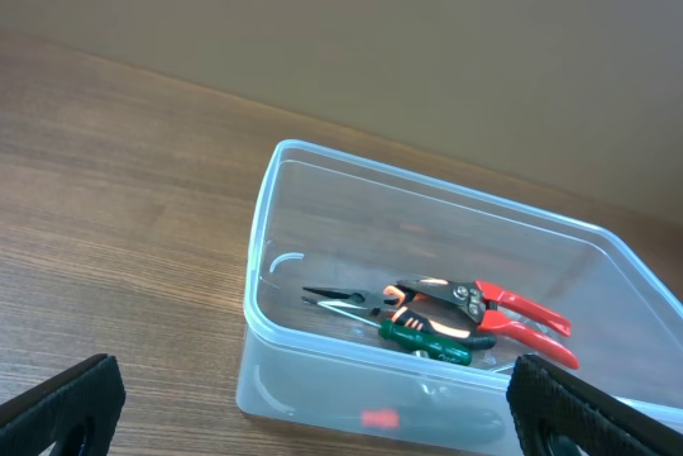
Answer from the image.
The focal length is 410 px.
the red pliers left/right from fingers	138 millimeters right
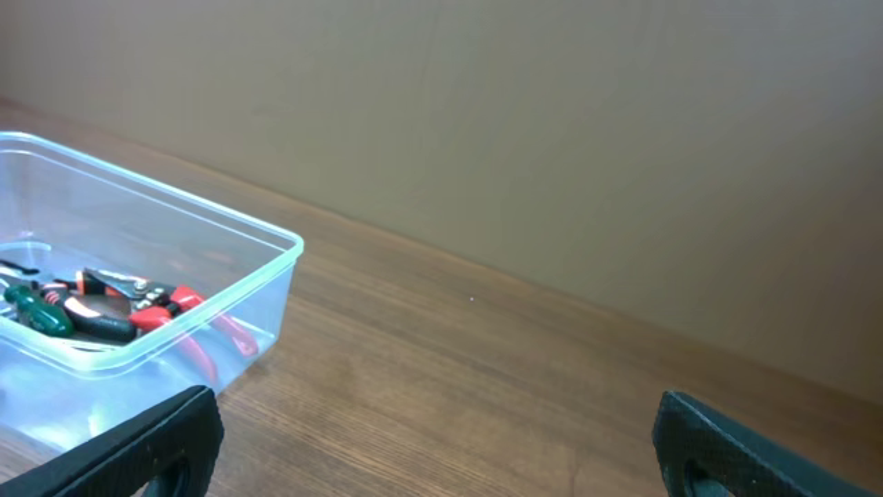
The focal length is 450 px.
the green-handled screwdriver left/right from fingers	288 millimeters left
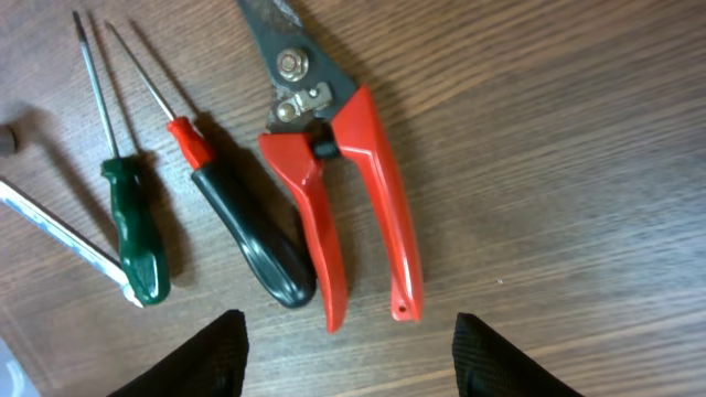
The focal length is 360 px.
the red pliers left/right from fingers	12 millimeters left
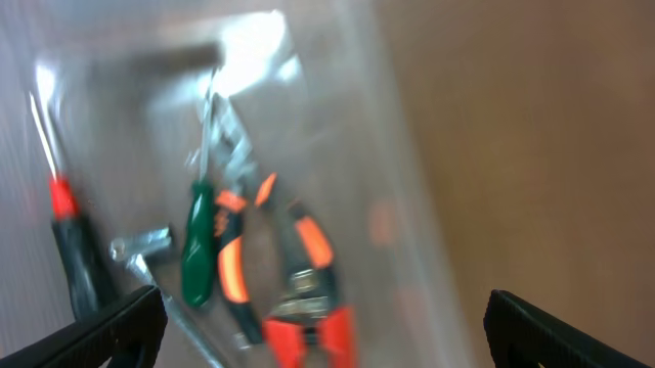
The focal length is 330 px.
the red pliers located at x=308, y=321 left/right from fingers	9 millimeters left
